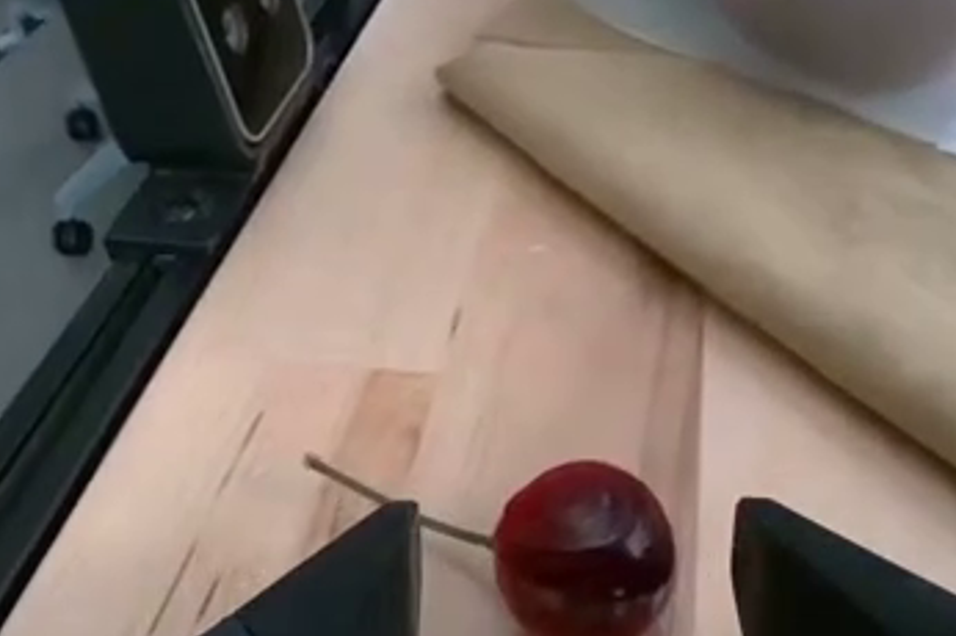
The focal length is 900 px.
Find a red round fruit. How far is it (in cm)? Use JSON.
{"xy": [581, 535], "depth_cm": 10.8}
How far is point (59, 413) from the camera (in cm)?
15.2
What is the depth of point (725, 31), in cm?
20.3
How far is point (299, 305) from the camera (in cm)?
16.9
